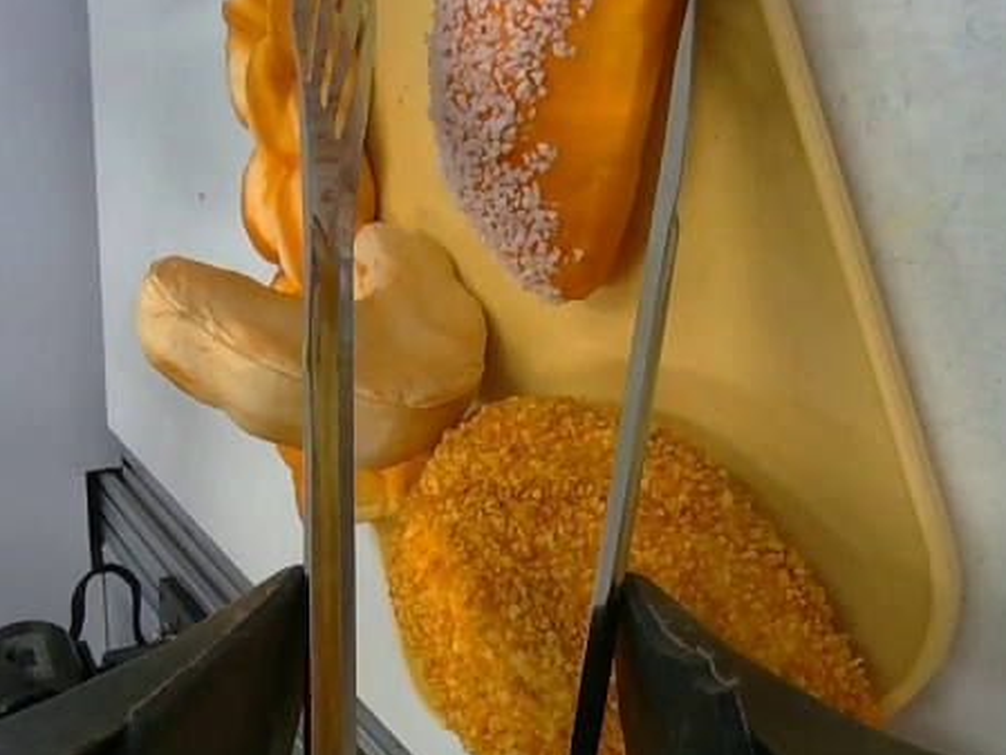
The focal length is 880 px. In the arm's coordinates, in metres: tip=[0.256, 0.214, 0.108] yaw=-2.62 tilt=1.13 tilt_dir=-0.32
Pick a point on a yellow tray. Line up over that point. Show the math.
Yellow tray: pixel (859, 435)
Going straight down, the gripper lands at: (664, 555)
Offset right in the picture: about 0.016 m
Offset up in the picture: about 0.023 m
Picture right, in the arm's axes = (cos(yaw), sin(yaw)) = (cos(-2.62), sin(-2.62)) = (-0.867, -0.498)
Picture up, in the arm's axes = (-sin(yaw), cos(yaw)) = (0.498, -0.867)
Move = offset right * picture right + offset up * picture up = 0.016 * (-0.867, -0.498) + 0.023 * (0.498, -0.867) = (-0.002, -0.028) m
New position = tip + move = (0.256, 0.214) + (-0.002, -0.028) = (0.254, 0.186) m
Length of the move = sqrt((-0.002)^2 + (-0.028)^2) = 0.028 m
Lined up to begin with (within 0.02 m)? 0.028 >= 0.02, so no
